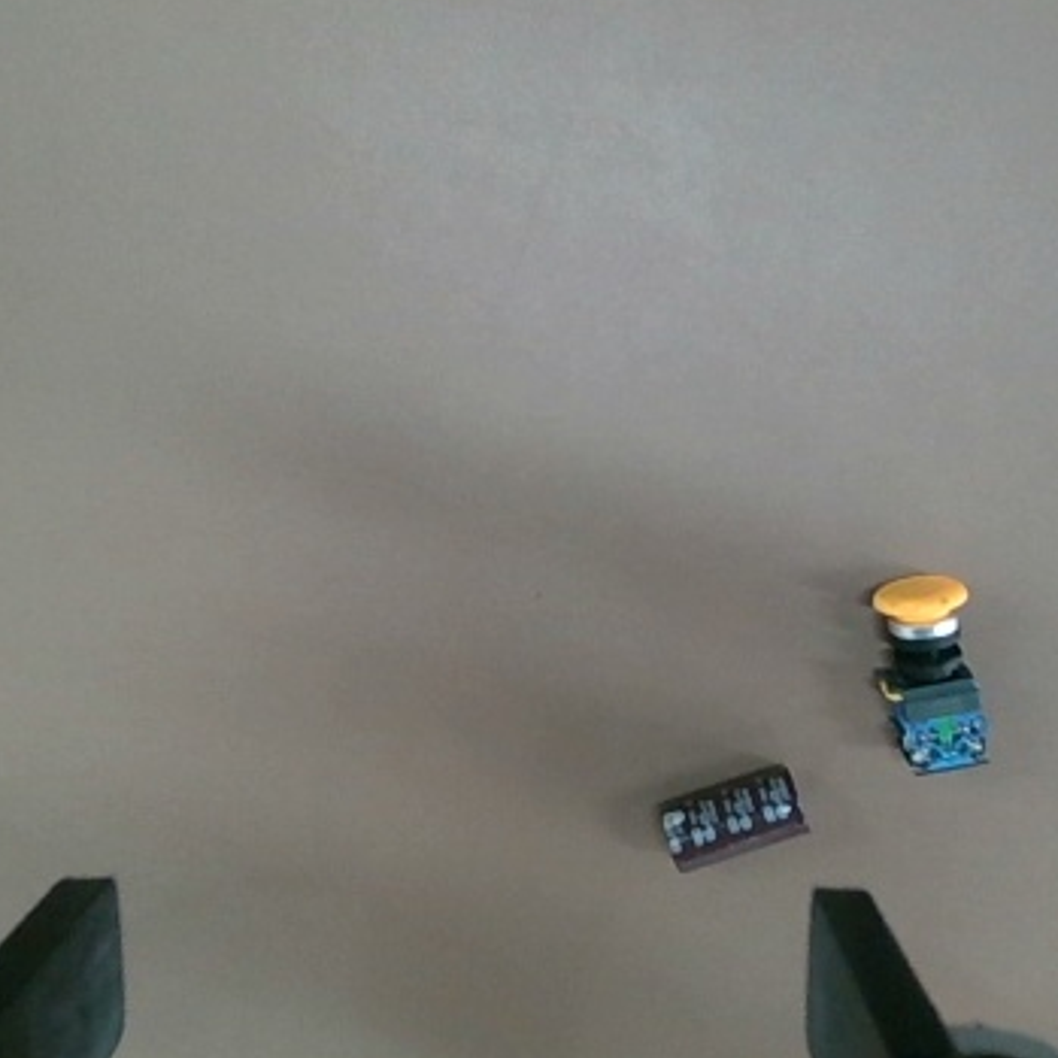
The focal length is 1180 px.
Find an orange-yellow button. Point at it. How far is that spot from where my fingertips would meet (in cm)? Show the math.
Where the fingertips would meet: at (475, 916), depth ≈ 16.4 cm
Orange-yellow button: at (914, 598), depth ≈ 49.5 cm
Forward = object depth − fingertip depth = 49.5 − 16.4 = 33.1 cm
Right of the fingertips ≈ 16.3 cm
Down from the fingertips ≈ -1.4 cm
Distance = √(forward² + right² + down²) = √(33.1² + 16.3² + (-1.4)²) = 36.9 cm
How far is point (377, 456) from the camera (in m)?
0.524
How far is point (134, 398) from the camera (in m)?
0.527
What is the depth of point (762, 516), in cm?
51.7
